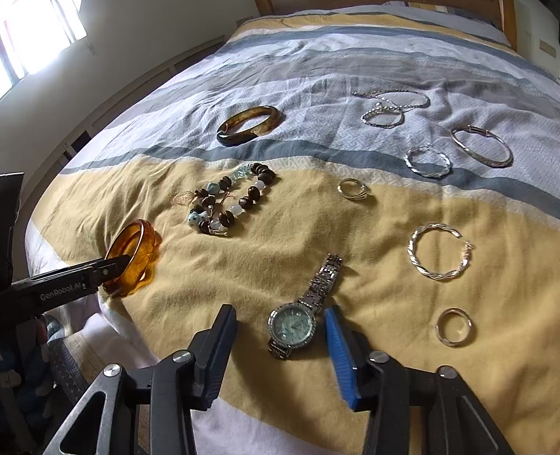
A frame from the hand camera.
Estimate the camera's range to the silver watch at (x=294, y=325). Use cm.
10.7
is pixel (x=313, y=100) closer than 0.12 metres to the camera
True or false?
False.
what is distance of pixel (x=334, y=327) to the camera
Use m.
0.093
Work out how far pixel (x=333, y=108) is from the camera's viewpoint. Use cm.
23.6
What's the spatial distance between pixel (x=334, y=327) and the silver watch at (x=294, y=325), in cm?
2.1
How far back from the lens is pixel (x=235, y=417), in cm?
8.7
